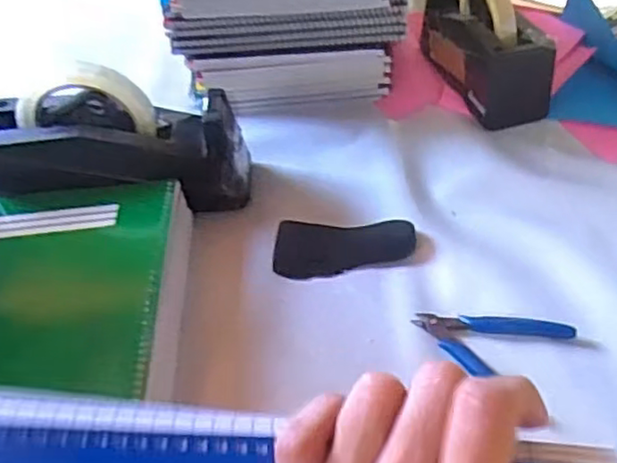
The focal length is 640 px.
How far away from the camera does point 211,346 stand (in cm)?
51.9

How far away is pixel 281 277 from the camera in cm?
56.4

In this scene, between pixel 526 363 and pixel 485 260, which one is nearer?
pixel 526 363

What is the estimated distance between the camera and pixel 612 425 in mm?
405

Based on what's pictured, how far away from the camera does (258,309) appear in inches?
21.25

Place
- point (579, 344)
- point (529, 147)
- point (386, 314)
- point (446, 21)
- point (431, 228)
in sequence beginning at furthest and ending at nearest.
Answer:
point (446, 21) > point (529, 147) > point (431, 228) > point (386, 314) > point (579, 344)

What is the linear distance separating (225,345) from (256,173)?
206mm

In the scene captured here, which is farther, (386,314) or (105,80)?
(105,80)

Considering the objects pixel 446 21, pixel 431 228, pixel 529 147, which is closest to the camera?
pixel 431 228

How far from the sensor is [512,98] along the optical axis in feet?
2.117

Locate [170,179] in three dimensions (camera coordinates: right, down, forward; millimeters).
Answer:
(-113, -44, 613)

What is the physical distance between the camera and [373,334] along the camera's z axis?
1.651ft

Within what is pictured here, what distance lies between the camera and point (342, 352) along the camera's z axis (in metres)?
0.498

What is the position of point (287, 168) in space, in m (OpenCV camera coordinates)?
(-0.016, -0.062, 0.669)

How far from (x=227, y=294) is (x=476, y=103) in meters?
0.329

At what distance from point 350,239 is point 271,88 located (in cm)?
24.3

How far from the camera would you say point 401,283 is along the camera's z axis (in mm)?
536

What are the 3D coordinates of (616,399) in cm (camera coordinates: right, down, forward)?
(21.7, 11.9, 41.6)

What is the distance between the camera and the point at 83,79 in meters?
0.593

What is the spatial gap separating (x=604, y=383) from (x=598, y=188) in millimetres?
229

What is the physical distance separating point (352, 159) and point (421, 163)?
7.1 cm

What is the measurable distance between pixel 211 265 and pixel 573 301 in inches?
12.12
